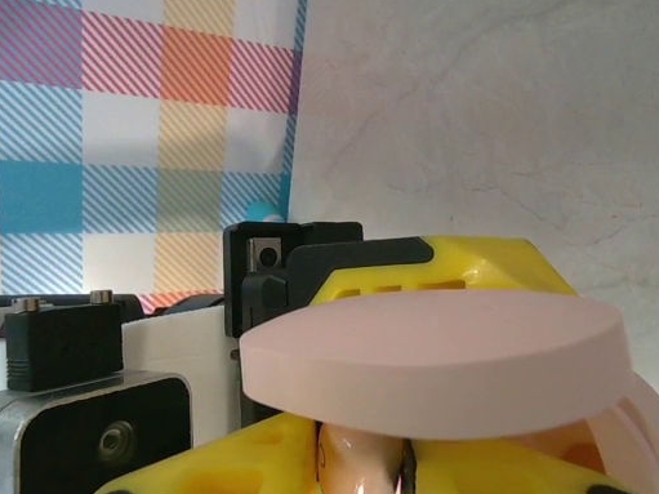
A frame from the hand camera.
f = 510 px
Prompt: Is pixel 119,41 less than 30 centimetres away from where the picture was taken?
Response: no

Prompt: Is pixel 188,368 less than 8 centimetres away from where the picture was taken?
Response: no

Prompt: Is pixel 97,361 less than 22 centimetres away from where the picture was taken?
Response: yes

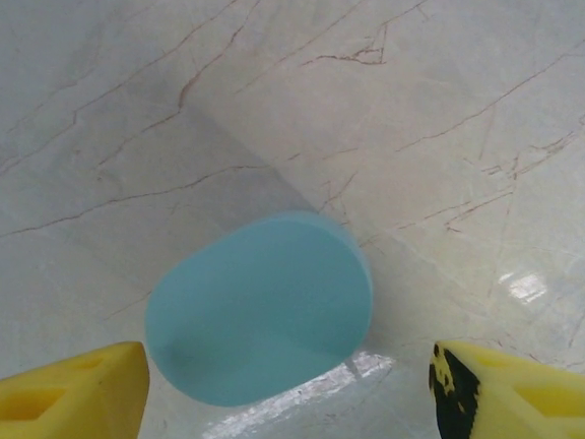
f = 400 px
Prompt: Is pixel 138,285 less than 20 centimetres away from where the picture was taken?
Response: yes

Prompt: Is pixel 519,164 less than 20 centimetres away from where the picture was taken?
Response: yes

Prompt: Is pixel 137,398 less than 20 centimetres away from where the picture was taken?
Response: yes

